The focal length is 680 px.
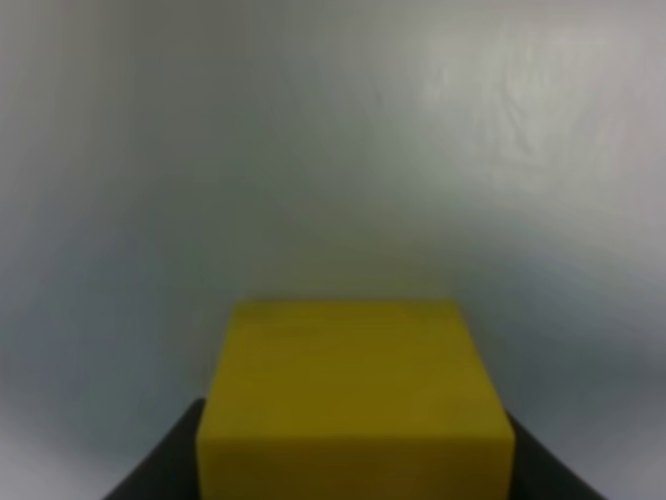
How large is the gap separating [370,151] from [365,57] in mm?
17

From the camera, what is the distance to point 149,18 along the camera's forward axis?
11.8 cm

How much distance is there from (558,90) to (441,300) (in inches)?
1.80

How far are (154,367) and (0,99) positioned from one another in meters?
0.062

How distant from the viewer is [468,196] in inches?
5.09

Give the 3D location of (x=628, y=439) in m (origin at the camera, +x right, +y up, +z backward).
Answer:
(0.065, -0.042, -0.152)

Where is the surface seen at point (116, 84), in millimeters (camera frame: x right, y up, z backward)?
(-39, 30, -123)

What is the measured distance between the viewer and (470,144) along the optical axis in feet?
0.411

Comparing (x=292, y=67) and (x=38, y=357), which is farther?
(x=38, y=357)

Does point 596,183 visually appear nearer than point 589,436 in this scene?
Yes

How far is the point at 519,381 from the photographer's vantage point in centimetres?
14.6

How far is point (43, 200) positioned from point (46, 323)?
28 millimetres

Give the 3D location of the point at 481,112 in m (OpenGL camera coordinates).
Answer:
(0.026, 0.024, -0.123)

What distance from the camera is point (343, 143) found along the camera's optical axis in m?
0.126

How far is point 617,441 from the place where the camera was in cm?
15.2

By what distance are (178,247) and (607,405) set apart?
3.80 inches

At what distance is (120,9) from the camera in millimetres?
118

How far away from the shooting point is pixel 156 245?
0.454ft

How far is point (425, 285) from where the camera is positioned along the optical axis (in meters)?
0.138

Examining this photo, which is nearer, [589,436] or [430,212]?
[430,212]

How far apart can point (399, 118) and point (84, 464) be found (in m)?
0.109
